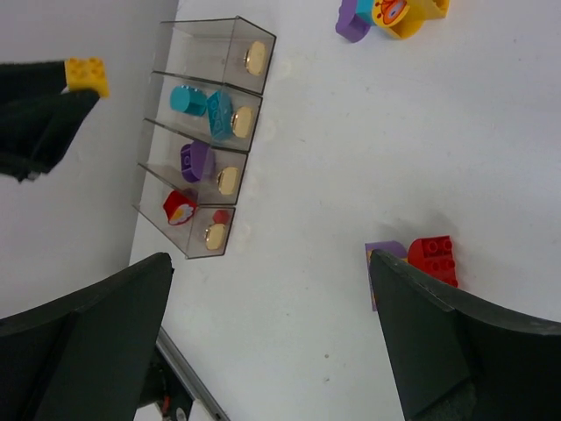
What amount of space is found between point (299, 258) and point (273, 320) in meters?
0.097

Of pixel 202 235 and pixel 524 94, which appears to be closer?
pixel 524 94

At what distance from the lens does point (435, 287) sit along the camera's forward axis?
98mm

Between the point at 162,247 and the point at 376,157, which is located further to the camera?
the point at 162,247

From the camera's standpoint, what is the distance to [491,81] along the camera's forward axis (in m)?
0.278

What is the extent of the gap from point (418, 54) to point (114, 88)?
613mm

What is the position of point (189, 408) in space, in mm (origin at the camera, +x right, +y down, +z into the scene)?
(-157, 331, 582)

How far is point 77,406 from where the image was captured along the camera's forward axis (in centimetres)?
8.1

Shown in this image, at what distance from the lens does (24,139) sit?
28.7 centimetres

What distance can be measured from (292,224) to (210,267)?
0.630 feet

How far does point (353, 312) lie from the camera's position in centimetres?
36.8

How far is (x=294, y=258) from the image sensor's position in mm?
429

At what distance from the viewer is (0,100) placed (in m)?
0.285

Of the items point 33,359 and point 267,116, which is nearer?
point 33,359

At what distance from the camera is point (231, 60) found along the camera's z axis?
0.420 meters

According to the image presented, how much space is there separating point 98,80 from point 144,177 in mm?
437

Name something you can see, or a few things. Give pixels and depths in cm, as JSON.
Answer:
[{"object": "red brick", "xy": [432, 256], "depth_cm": 28.2}]

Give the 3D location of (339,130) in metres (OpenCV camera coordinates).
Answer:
(0.063, -0.091, 0.382)
